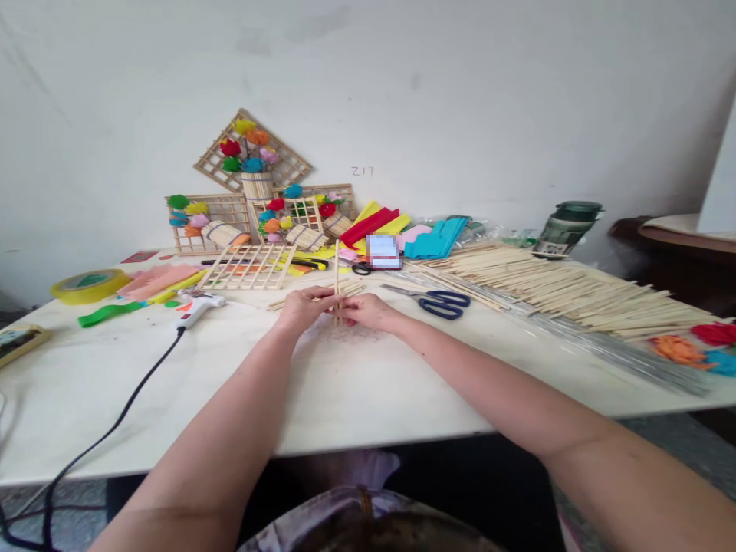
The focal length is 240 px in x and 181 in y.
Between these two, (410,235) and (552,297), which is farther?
(410,235)

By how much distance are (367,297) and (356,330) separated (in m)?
0.08

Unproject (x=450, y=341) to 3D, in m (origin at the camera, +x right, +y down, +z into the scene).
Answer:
(0.098, 0.106, 0.310)

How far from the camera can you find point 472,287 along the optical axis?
512 mm

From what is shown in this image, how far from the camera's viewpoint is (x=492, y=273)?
1.800 ft

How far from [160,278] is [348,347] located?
19.26 inches

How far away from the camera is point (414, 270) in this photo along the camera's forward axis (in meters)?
0.58

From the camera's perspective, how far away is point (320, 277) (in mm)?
541

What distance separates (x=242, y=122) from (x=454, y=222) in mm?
643

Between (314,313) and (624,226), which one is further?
(624,226)

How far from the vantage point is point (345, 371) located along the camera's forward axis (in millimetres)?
322

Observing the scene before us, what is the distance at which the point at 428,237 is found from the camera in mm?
697

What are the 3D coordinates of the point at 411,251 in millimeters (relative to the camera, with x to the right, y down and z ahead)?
(110, -87, 651)

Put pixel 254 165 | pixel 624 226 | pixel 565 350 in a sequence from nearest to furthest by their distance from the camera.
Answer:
pixel 565 350, pixel 254 165, pixel 624 226

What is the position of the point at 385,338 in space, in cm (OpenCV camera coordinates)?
(2.5, 12.9, 38.0)

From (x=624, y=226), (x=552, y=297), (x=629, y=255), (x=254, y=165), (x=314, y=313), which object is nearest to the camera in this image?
(x=314, y=313)

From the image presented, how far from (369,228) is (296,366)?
1.596 ft

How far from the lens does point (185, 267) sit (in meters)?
0.55

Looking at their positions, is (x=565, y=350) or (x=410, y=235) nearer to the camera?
(x=565, y=350)

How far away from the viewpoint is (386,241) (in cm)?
64.3

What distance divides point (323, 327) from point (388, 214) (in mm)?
510

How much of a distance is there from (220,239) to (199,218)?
0.09 meters

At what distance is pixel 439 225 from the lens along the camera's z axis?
0.76m
